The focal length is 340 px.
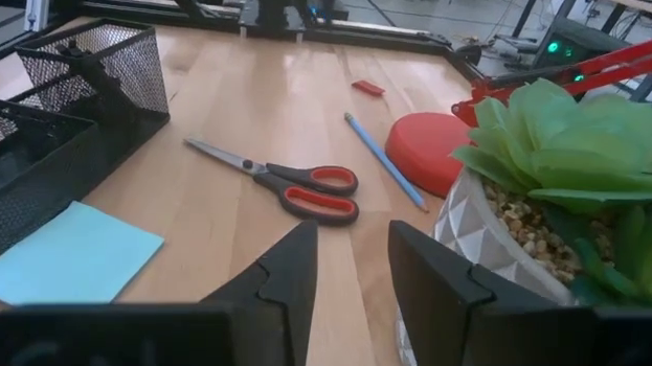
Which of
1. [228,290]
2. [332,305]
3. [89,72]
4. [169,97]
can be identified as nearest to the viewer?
[228,290]

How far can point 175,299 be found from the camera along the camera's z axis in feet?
0.692

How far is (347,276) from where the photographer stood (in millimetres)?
245

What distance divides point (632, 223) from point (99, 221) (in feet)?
0.979

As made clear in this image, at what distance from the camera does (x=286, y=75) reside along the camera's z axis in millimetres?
533

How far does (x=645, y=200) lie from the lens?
108 mm

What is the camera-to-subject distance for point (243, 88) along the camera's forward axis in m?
0.474

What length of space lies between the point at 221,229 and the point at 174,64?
1.187 ft

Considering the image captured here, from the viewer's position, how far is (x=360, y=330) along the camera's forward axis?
213 mm

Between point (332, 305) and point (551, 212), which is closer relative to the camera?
point (551, 212)

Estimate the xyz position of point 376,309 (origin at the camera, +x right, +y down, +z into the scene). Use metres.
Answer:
(0.034, 0.085, 0.227)

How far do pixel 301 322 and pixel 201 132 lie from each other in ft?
1.123

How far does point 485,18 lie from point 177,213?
546.4 cm

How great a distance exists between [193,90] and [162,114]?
99mm

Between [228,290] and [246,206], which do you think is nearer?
[228,290]

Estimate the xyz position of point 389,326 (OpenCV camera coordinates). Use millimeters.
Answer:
(41, 93, 218)

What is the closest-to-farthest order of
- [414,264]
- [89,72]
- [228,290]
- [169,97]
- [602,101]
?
1. [228,290]
2. [414,264]
3. [602,101]
4. [89,72]
5. [169,97]

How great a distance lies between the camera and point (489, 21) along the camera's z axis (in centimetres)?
466.7

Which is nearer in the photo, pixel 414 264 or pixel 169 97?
pixel 414 264

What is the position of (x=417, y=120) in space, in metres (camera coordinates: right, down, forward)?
(0.110, -0.075, 0.408)

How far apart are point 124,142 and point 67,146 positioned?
74 millimetres

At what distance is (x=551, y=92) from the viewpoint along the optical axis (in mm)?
158

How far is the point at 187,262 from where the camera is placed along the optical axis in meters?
0.234
